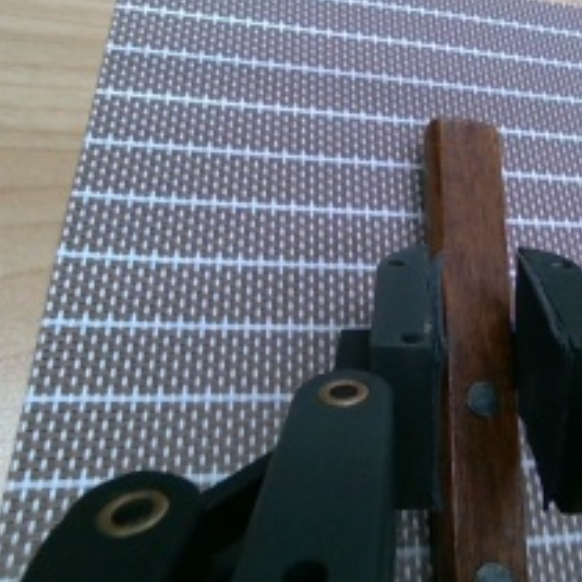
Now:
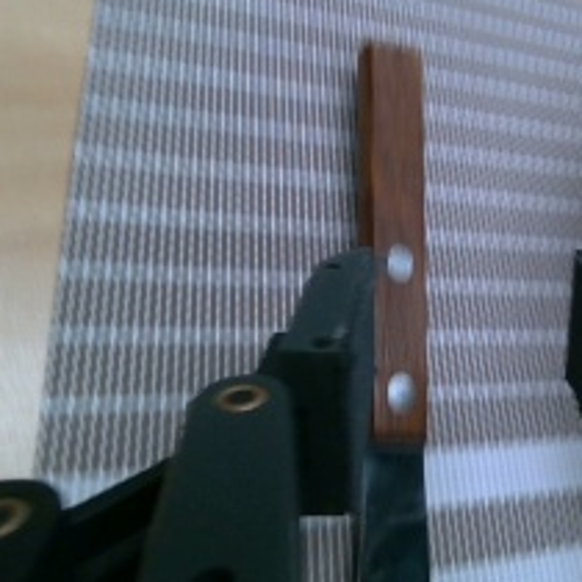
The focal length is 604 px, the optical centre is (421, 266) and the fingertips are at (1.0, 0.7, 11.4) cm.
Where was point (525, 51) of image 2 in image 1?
out of view
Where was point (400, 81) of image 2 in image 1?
[474, 157]
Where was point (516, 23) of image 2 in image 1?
out of view
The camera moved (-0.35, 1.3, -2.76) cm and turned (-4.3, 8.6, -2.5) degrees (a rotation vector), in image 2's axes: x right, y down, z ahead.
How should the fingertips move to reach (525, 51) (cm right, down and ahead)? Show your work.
Match in image 1: out of view, so can't triangulate
Depth by eye ≈ 19.4 cm
Right of the camera = (x - centre x) * depth / focal length = (525 - 421) * 19.4 / 604 = 3.3 cm
Down from the camera = (y - centre y) * depth / focal length = (51 - 266) * 19.4 / 604 = -6.9 cm
Offset = (right, down, depth) - fingertips = (3.3, -6.9, 19.4) - (1.0, 0.7, 11.4) = (2.3, -7.6, 8.0) cm
Would the fingertips close on that exact spot? no
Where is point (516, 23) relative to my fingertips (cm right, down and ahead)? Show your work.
Match in image 1: out of view, so can't triangulate
Depth by eye ≈ 19.8 cm
Right of the camera = (x - centre x) * depth / focal length = (516 - 421) * 19.8 / 604 = 3.1 cm
Down from the camera = (y - centre y) * depth / focal length = (23 - 266) * 19.8 / 604 = -8.0 cm
Offset = (right, down, depth) - fingertips = (3.1, -8.0, 19.8) - (1.0, 0.7, 11.4) = (2.1, -8.7, 8.4) cm
Would the fingertips close on that exact spot? no
